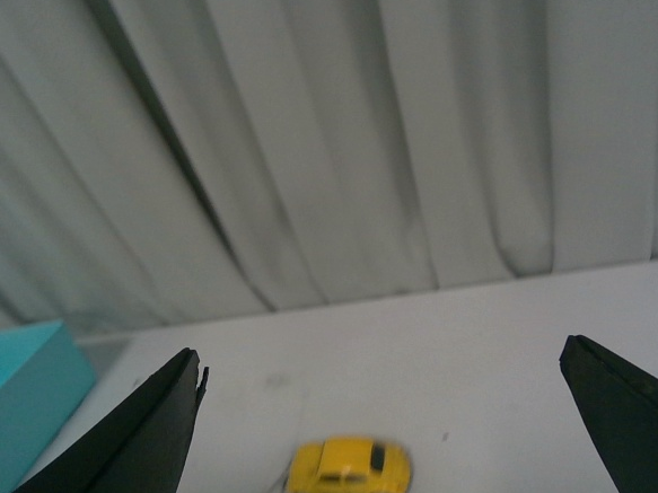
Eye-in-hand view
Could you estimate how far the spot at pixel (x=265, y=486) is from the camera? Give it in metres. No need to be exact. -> The distance between the lens and the spot at pixel (x=265, y=486) is 0.39 metres.
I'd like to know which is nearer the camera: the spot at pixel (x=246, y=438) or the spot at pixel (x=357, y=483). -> Of the spot at pixel (x=246, y=438) and the spot at pixel (x=357, y=483), the one in front from the camera's view is the spot at pixel (x=357, y=483).
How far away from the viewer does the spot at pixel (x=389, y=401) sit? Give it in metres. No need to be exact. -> The spot at pixel (x=389, y=401) sits 0.42 metres from the camera.
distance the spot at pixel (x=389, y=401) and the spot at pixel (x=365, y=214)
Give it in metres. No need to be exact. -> The distance of the spot at pixel (x=389, y=401) from the spot at pixel (x=365, y=214) is about 0.19 metres.
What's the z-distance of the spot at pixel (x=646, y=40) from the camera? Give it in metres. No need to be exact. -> From where the picture was taken, the spot at pixel (x=646, y=40) is about 0.34 metres away.
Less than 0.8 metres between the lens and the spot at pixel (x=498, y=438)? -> yes
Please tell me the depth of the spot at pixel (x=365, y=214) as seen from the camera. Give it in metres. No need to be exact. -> The range from the camera to the spot at pixel (x=365, y=214) is 0.49 metres.
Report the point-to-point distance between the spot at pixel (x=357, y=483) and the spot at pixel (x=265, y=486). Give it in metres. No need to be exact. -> The spot at pixel (x=357, y=483) and the spot at pixel (x=265, y=486) sit about 0.09 metres from each other.
